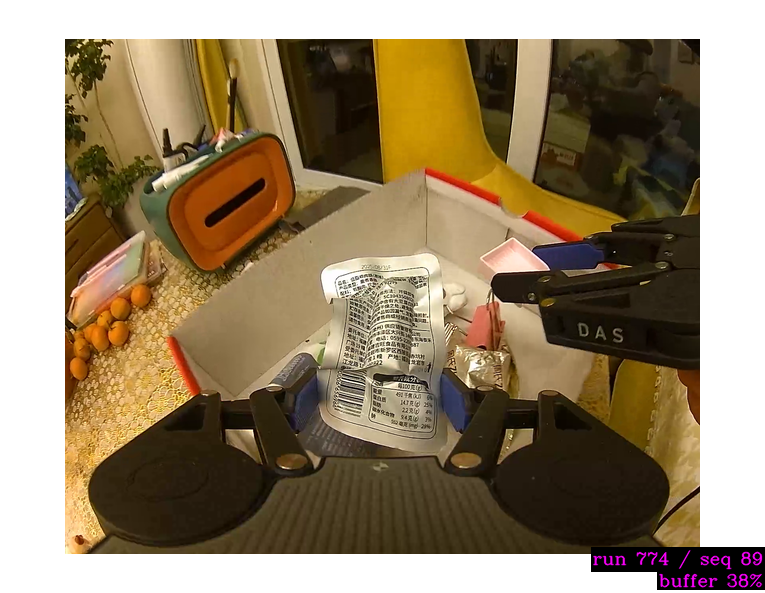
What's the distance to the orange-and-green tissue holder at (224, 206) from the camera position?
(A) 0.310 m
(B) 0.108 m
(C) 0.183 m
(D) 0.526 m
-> (A)
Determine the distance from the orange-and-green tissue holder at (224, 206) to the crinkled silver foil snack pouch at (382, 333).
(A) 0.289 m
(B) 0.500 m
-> (A)
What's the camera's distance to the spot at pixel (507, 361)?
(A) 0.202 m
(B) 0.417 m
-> (A)
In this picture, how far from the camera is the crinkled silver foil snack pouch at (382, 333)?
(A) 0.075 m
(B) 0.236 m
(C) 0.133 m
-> (C)
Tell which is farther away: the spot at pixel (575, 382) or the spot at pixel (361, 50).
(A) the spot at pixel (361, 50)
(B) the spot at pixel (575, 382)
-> (A)
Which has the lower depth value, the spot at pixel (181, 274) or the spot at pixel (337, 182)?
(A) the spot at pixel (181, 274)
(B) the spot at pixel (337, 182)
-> (A)
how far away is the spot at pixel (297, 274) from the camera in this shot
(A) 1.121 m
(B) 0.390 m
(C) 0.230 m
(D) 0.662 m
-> (C)
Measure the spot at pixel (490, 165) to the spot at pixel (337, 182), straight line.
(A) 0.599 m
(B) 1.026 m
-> (B)
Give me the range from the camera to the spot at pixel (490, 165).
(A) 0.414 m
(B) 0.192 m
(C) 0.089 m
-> (A)
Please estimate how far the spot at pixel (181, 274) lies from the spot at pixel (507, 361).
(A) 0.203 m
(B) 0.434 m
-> (B)
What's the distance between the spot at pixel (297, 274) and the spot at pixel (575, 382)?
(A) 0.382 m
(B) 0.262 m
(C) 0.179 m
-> (B)
